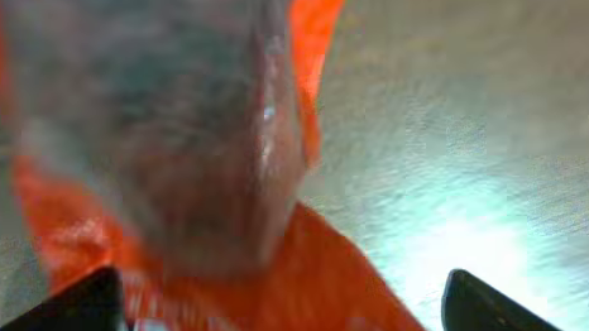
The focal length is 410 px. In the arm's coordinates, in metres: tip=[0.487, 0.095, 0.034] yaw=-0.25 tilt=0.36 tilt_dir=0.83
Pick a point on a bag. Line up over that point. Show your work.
Bag: at (153, 15)
Where the gripper would land: (263, 242)
Offset right in the image ≈ -0.030 m
Offset up in the image ≈ 0.067 m
Image right, in the arm's axes = (cos(yaw), sin(yaw)) = (cos(-0.25), sin(-0.25)) = (0.969, -0.247)
Image up, in the arm's axes = (-sin(yaw), cos(yaw)) = (0.247, 0.969)
Move = offset right * image right + offset up * image up = -0.030 * (0.969, -0.247) + 0.067 * (0.247, 0.969) = (-0.013, 0.072) m
Goal = tip + move = (0.487, 0.095) + (-0.013, 0.072) = (0.474, 0.167) m
Length of the move = sqrt((-0.013)^2 + 0.072^2) = 0.073 m
Lined up before the move (within 0.02 m)? 0.073 >= 0.02, so no
